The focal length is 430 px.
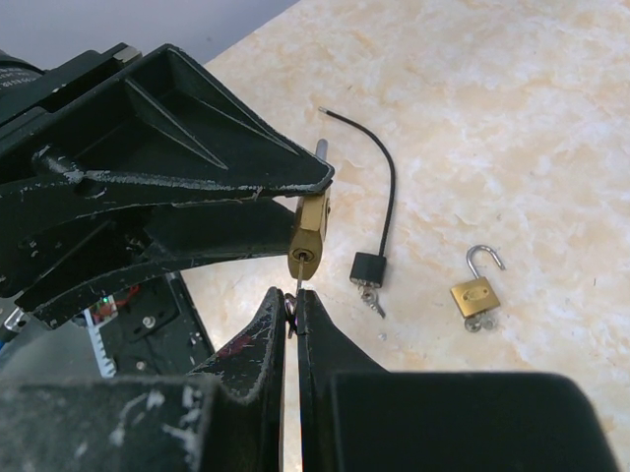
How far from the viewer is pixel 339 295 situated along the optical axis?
1.516 feet

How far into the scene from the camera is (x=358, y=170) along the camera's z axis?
0.519 metres

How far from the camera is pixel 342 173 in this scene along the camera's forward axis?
524 millimetres

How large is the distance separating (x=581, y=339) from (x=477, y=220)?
5.80 inches

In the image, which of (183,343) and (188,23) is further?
(188,23)

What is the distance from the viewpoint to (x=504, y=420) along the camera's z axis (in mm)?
32

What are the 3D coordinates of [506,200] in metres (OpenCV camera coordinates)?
(0.204, -0.038, 0.456)

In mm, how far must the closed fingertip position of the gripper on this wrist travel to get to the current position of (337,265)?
330

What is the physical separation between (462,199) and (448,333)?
149mm

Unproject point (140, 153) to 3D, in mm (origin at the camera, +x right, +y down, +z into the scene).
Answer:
(-61, -29, 148)

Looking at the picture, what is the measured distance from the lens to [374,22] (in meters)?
0.614

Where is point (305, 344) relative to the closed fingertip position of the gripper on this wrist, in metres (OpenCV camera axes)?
(0.004, 0.002, -0.055)

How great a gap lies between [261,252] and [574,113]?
45.2 centimetres

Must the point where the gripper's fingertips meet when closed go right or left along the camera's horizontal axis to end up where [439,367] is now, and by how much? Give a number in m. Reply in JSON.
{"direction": "right", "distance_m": 0.125}

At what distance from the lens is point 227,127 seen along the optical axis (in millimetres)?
160

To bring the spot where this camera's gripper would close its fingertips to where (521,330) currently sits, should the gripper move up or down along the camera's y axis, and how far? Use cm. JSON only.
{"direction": "down", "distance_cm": 6.8}

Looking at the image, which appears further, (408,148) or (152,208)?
(408,148)

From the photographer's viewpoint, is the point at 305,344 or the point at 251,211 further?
the point at 251,211

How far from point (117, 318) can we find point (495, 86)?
0.541 m

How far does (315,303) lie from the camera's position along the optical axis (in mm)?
127

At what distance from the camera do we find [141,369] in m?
0.477

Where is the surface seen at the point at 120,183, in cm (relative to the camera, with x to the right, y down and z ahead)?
(-6.1, -1.7, 13.2)

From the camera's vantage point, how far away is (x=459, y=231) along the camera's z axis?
0.455 meters

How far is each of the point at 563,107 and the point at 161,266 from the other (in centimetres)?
48.7

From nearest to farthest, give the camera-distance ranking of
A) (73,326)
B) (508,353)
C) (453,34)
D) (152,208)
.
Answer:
(152,208) < (508,353) < (73,326) < (453,34)

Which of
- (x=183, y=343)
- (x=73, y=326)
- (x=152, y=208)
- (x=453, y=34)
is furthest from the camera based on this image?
(x=453, y=34)

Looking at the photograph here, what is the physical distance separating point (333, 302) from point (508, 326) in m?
0.174
